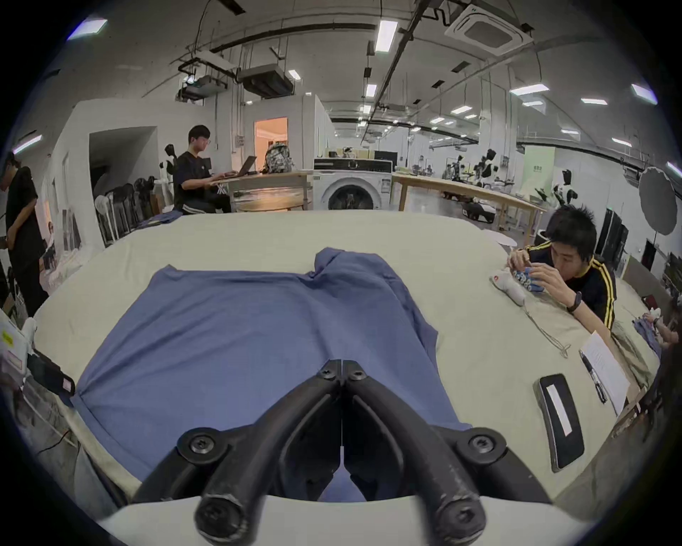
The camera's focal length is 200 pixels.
- Can you see whether the spot at pixel (263, 103) or the spot at pixel (372, 167) is farther from the camera?
= spot at pixel (263, 103)
- For this photo, is the spot at pixel (252, 106) or the spot at pixel (240, 281) closer to the camera?
= spot at pixel (240, 281)
- How far away from the viewer does the spot at pixel (478, 211) sit, in m? Roughly is fine. Number only.
= 3.3
- Judging from the image, how far is the spot at pixel (240, 281) from the spot at pixel (372, 167), in m? Roughly is fine. Number only.
= 1.3
- Give me the depth of the spot at pixel (362, 136). I need it in m. Roughly is fine. Number only.
= 7.0
- Q: distance between the spot at pixel (263, 103) and the spot at pixel (478, 211), in m? Roughly is fine. Number only.
= 6.7
